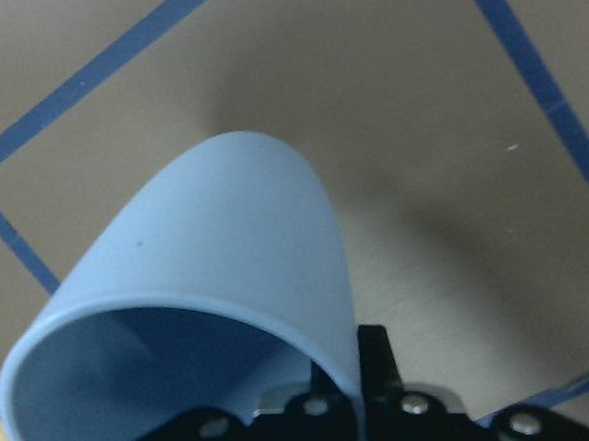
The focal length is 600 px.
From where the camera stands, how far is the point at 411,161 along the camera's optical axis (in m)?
0.245

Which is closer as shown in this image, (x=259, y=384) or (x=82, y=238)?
(x=259, y=384)

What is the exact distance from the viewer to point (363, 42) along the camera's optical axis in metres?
0.232

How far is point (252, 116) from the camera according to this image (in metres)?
0.249

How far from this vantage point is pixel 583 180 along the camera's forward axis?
0.238 metres

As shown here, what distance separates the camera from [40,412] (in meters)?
0.139

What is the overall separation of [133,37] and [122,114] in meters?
0.033

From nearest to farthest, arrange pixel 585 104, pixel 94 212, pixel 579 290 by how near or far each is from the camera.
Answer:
pixel 585 104
pixel 579 290
pixel 94 212

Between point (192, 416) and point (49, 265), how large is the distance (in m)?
0.208

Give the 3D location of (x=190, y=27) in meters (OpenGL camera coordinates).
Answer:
(-0.042, 0.078, -0.241)

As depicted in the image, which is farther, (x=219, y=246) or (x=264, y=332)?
(x=264, y=332)

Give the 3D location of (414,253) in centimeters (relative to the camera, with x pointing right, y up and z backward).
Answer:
(5.2, -1.4, -25.9)

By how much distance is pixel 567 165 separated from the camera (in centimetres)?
23.7

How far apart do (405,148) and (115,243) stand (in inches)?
5.69

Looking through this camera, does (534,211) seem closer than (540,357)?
Yes

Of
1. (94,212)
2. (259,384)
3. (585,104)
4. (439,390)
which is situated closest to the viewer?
(439,390)

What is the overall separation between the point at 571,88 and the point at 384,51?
73mm

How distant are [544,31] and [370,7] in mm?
66

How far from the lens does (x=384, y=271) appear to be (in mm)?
264

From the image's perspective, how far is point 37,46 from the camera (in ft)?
0.829

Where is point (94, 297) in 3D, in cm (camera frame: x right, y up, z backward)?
(-3.8, -1.4, -11.4)

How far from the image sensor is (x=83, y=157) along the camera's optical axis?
10.52 inches

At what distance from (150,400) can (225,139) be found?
0.082 m
